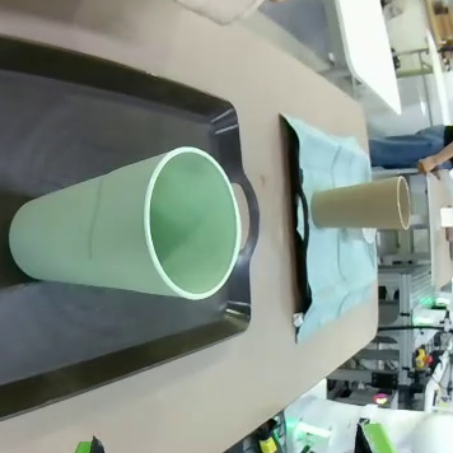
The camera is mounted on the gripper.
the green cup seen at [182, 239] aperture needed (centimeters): 7.4
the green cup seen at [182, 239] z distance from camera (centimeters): 31.6
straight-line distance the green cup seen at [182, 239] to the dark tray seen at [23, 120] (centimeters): 16.9
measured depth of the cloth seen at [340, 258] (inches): 34.7
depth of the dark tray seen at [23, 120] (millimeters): 340
